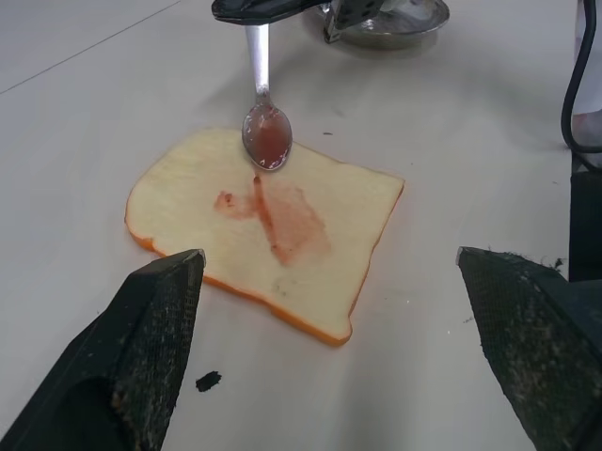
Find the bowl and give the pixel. (395, 25)
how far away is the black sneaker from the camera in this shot No black sneaker in view
